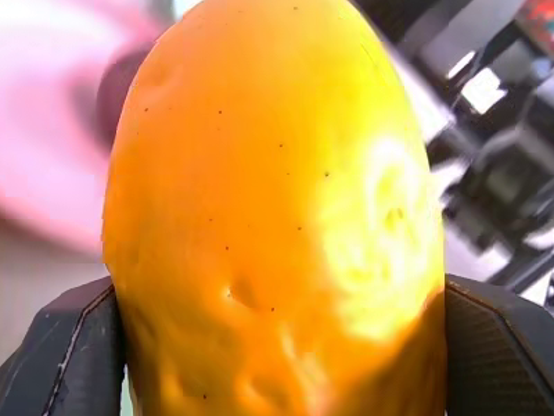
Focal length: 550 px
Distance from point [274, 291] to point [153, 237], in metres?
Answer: 0.019 metres.
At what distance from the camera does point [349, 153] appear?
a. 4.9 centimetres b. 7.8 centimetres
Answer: b. 7.8 centimetres
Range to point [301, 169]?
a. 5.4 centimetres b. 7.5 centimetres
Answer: b. 7.5 centimetres
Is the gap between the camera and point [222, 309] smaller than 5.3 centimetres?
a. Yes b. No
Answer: b. No
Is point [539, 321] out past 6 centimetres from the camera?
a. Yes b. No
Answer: a. Yes
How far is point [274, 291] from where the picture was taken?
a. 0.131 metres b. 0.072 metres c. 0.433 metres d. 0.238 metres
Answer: b. 0.072 metres
